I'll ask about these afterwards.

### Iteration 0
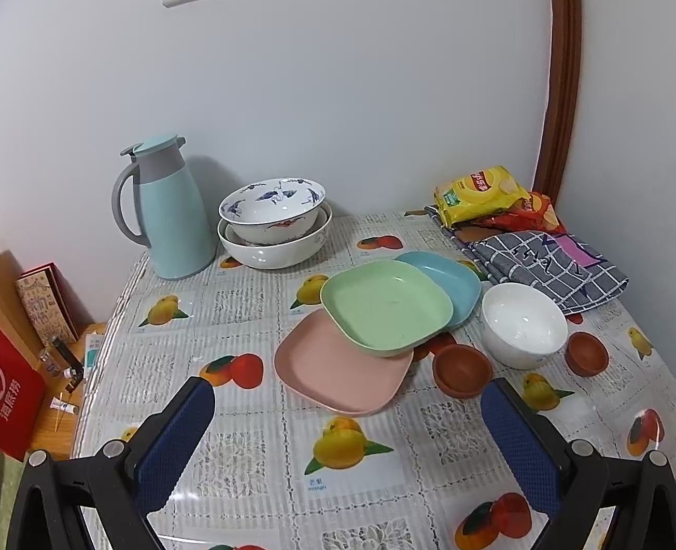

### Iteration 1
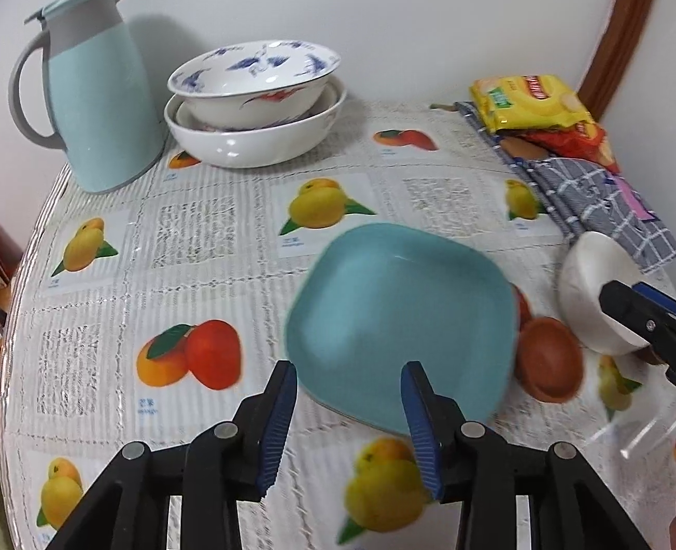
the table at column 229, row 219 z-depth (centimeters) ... 27.5
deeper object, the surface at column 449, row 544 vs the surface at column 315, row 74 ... surface at column 315, row 74
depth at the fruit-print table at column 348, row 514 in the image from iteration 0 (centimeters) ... 22.7
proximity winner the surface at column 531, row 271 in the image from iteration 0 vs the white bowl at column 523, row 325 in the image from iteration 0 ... white bowl at column 523, row 325 in the image from iteration 0
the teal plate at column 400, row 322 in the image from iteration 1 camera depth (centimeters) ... 22.1
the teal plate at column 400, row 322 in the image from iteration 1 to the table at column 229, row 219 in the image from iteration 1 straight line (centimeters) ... 17.5
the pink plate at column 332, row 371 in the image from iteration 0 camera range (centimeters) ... 35.3
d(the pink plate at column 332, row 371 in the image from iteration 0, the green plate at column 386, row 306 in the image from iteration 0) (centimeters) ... 10.8
